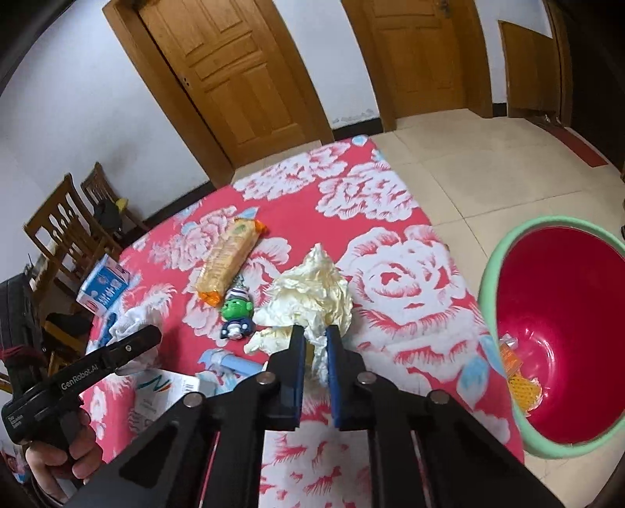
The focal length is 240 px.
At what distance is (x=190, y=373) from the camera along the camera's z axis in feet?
0.58

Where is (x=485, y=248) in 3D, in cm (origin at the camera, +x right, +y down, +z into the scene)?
(63.6, -8.6, 71.7)

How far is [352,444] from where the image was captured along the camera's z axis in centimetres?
11.0

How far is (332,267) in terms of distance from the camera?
14.3 cm

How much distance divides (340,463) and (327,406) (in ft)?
0.12

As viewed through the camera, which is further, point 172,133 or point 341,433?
point 172,133

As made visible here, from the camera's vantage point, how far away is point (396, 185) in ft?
0.73

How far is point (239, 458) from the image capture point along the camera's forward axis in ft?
0.14

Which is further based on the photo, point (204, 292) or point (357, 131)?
point (357, 131)

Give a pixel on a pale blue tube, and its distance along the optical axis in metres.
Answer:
(231, 361), 0.152 metres

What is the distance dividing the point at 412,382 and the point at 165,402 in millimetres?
183

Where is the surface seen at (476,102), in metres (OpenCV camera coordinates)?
(1.294, -1.345, 1.205)

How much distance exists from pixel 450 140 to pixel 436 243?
149.0 centimetres

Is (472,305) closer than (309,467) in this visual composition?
No

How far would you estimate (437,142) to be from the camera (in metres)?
1.19

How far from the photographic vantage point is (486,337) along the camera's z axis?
11.4 cm

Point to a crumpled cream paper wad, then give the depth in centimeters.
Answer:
[312,293], 13.2 centimeters

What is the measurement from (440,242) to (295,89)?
5.636 ft

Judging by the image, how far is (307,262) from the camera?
0.14 meters
